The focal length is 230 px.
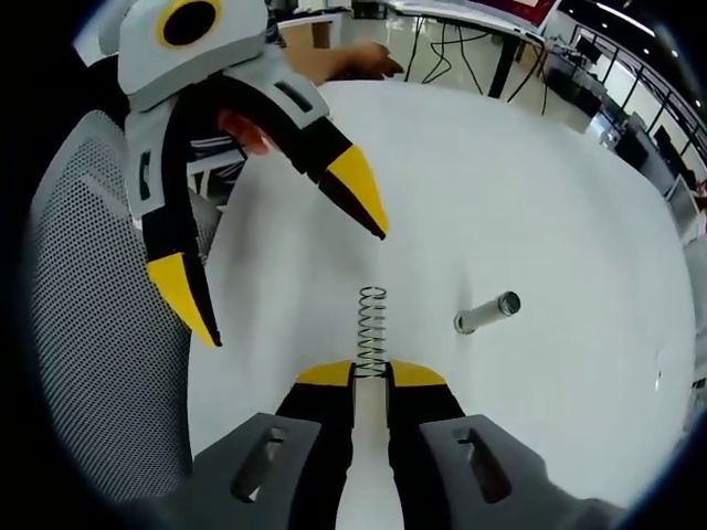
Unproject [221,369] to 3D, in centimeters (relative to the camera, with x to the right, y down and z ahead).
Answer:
(-10.2, 7.8, 13.5)

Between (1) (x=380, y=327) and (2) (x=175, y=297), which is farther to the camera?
(1) (x=380, y=327)

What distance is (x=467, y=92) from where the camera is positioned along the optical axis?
28.6cm

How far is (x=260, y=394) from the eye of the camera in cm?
12.8

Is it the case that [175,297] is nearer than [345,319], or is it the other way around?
[175,297]

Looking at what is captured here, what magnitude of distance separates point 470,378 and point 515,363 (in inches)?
1.50

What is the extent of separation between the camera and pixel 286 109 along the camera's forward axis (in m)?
0.09

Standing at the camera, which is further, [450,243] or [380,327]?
[450,243]

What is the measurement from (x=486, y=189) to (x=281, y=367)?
227 millimetres

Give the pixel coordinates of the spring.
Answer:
(371, 326)

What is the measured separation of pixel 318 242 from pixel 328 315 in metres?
0.06

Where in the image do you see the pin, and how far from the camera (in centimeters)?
[488, 313], 10.2 centimeters

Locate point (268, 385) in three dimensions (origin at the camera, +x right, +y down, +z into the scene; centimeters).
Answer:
(-6.2, 8.2, 13.1)

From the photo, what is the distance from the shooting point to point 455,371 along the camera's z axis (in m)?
0.13

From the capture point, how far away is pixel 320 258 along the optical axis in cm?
16.8

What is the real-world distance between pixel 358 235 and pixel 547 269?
0.546 ft

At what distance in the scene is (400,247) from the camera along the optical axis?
6.65 inches

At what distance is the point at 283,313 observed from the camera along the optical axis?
0.15 metres

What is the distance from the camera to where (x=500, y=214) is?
18.0 centimetres
